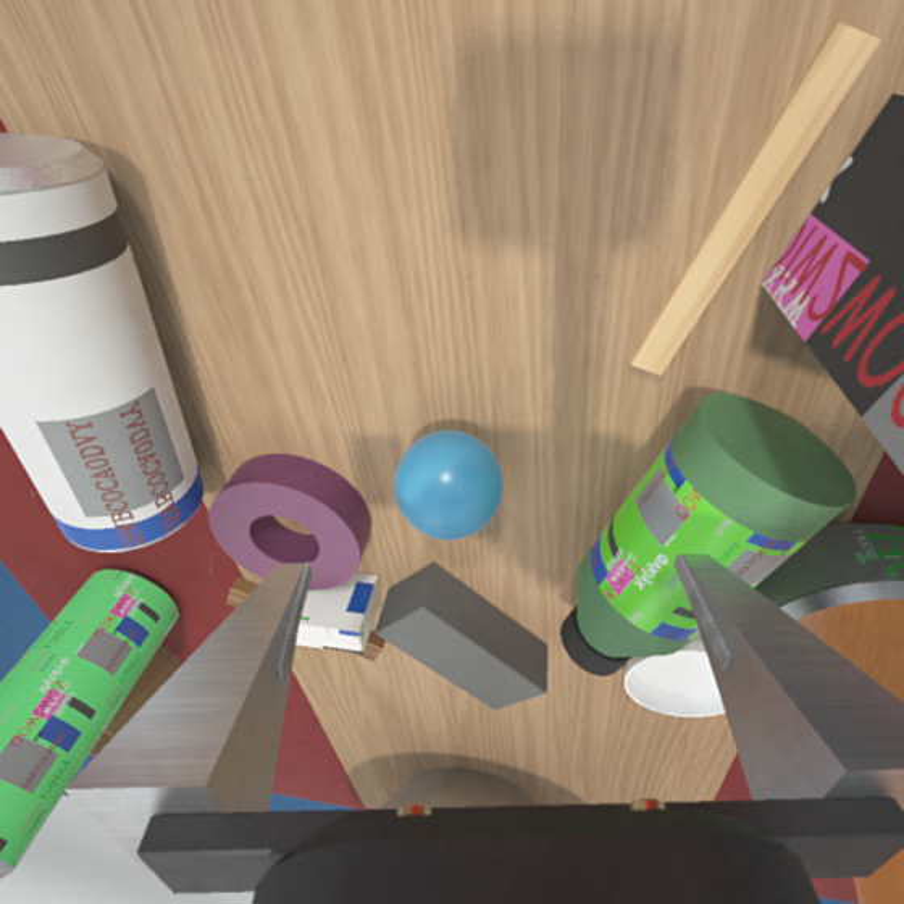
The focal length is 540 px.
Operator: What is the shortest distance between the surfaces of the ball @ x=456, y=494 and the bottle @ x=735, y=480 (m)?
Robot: 0.04
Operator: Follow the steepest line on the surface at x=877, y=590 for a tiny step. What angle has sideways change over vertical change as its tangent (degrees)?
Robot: 43
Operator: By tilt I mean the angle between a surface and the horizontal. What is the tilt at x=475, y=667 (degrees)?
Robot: 0
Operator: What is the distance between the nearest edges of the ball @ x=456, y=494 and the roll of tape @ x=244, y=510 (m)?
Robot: 0.03
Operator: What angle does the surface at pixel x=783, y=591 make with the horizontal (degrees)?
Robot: 90
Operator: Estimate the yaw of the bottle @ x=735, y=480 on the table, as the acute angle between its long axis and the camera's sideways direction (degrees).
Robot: 73
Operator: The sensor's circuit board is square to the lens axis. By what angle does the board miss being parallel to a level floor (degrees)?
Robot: 40
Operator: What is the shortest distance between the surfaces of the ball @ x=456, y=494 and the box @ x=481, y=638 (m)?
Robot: 0.05
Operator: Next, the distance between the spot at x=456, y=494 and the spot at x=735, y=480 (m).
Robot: 0.08
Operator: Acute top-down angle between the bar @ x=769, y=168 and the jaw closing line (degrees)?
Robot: 72
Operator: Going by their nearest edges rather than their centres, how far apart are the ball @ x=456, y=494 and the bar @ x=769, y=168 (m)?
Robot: 0.06
